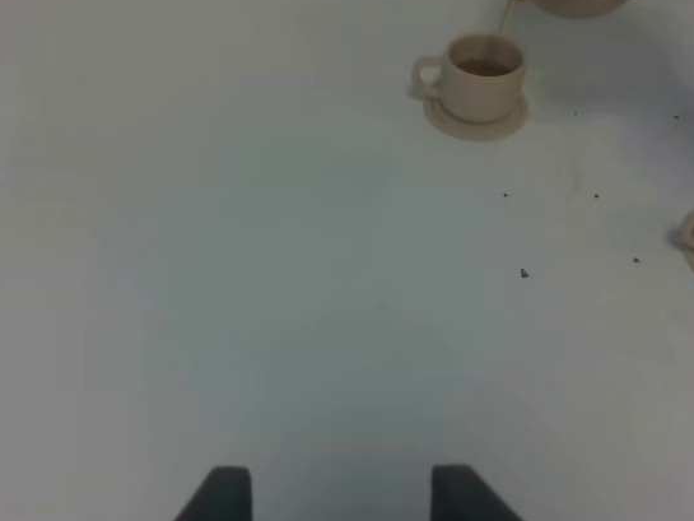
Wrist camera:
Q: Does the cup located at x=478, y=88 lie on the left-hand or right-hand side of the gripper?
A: The cup located at x=478, y=88 lies to the gripper's right.
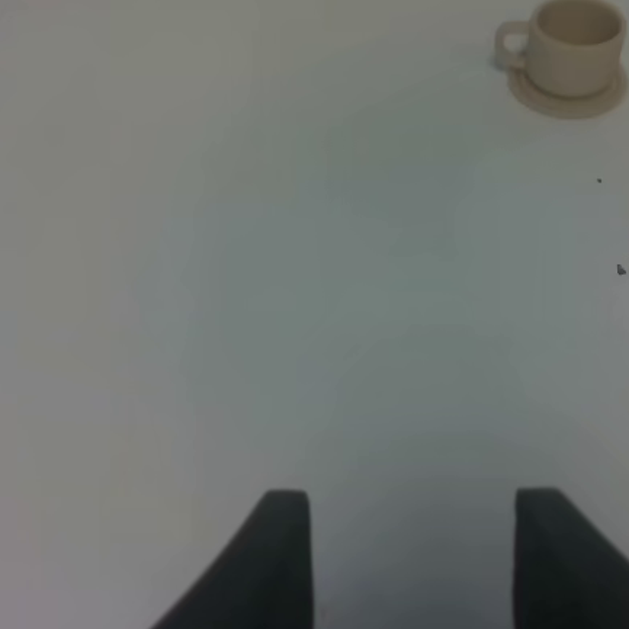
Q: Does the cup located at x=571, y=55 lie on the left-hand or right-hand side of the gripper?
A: The cup located at x=571, y=55 lies to the gripper's right.
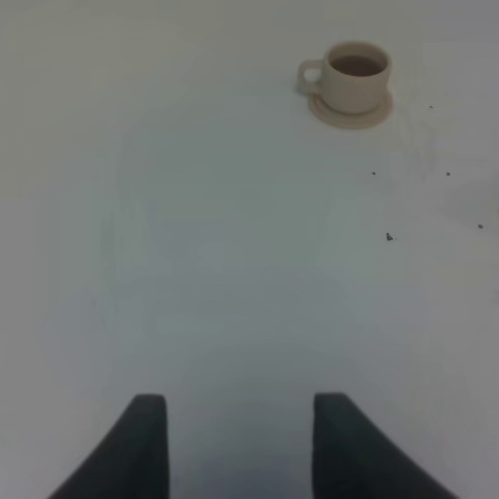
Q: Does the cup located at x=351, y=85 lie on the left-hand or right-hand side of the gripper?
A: The cup located at x=351, y=85 lies to the gripper's right.
